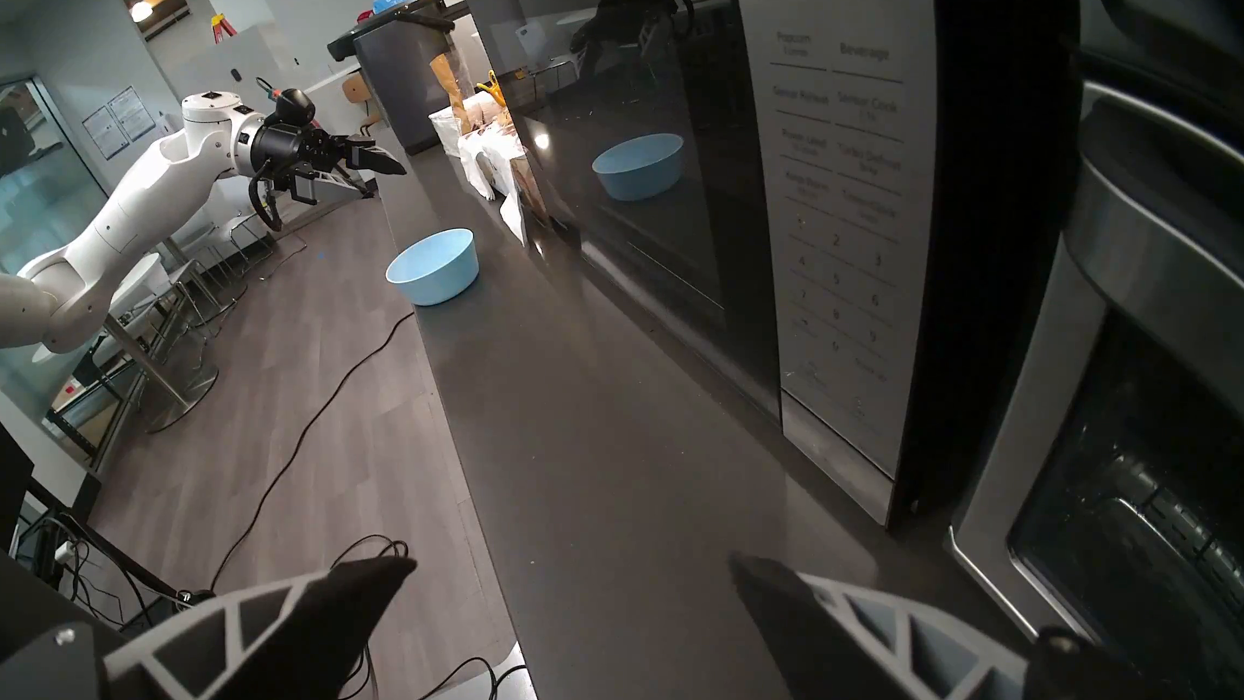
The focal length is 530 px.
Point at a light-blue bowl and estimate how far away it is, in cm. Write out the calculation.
Position in the image: (640, 168)
Edge pixels: (633, 138), (651, 196)
Apparent size = sqrt((651 - 633)^2 + (196 - 138)^2) = 61 px
Real size ≈ 3.7 cm
Depth = focal length * real size / apparent size = 530 * 3.7 / 61 = 32.1 cm
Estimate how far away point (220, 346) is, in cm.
330.4
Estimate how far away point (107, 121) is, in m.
3.500
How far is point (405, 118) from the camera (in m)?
1.246
